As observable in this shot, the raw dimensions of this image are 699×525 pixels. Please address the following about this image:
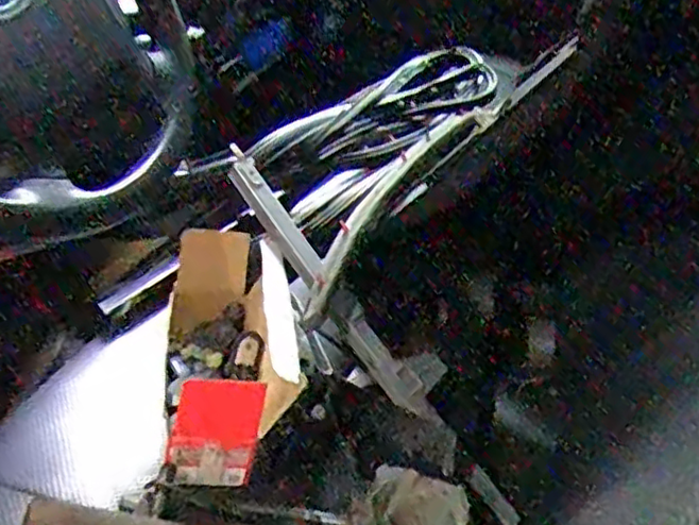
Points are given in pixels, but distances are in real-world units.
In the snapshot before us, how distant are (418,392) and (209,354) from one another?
195mm

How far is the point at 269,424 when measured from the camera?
0.58 metres

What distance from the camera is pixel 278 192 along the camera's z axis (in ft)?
2.96

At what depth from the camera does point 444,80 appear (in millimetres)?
1207

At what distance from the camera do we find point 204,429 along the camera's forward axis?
57.4 cm

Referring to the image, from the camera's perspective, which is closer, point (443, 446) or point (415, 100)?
point (443, 446)

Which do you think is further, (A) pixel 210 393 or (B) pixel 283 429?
(B) pixel 283 429

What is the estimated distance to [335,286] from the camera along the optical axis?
2.023 ft

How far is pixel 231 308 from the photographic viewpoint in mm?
673

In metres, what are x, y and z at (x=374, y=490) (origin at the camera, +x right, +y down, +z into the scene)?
(0.021, 0.194, 0.613)

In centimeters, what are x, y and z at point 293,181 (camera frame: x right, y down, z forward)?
(-7.2, -10.5, 93.0)

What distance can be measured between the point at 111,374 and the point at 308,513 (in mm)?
332

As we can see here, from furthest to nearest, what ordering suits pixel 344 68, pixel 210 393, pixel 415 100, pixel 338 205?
pixel 344 68 > pixel 415 100 > pixel 338 205 > pixel 210 393

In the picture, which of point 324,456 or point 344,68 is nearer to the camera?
point 324,456

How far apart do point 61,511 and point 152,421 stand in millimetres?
389

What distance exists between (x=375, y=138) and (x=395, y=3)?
0.55 meters

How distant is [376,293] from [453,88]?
2.113 ft

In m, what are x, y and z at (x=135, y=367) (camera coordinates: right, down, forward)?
(-0.244, 0.119, 0.820)

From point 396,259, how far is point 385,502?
0.674 feet

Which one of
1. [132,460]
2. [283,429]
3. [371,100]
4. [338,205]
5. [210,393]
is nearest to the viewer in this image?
[210,393]

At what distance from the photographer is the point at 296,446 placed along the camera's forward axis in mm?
622

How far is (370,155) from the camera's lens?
100.8 centimetres

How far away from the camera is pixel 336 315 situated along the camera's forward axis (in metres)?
0.62
